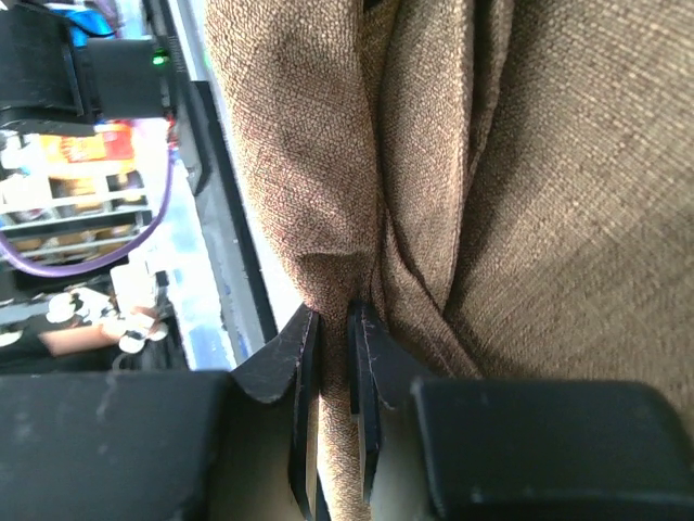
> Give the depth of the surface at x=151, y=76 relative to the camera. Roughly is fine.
34 cm
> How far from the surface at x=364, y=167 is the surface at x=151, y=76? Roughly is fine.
29 cm
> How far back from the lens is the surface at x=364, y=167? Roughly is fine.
13 cm
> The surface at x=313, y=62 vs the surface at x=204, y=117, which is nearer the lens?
The surface at x=313, y=62
